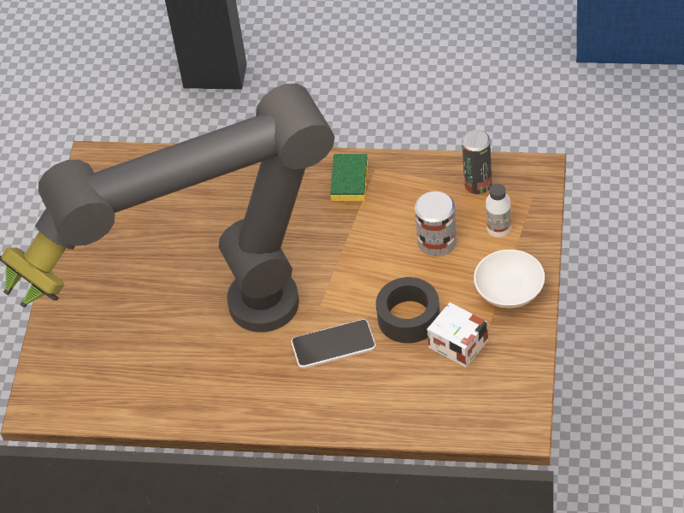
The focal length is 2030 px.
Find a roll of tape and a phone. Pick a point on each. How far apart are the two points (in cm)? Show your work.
Roll of tape: at (402, 294), depth ≈ 373.0 cm
Phone: at (333, 344), depth ≈ 369.3 cm
Gap in the image plane ≈ 15.5 cm
Depth gap = 373.0 - 369.3 = 3.7 cm
Straight-line distance = √(gap in the image plane² + depth gap²) = √(15.5² + 3.7²) = 15.9 cm
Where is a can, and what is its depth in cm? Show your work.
Position in the image: (435, 223)
Opposite edges: (433, 191), (438, 256)
Size in the image = √((438 - 433)² + (256 - 191)²) = 65 px
Actual size ≈ 12.5 cm
Distance from the camera = focal length · actual size / size in the image = 2030 · 12.5 / 65 = 390.4 cm
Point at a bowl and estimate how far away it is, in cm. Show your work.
Position in the image: (509, 278)
Opposite edges: (474, 278), (544, 278)
Size in the image = 544 - 474 = 70 px
Actual size ≈ 12.8 cm
Distance from the camera = focal length · actual size / size in the image = 2030 · 12.8 / 70 = 371.2 cm
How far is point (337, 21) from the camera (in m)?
5.269
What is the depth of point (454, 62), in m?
5.143
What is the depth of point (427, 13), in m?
5.261
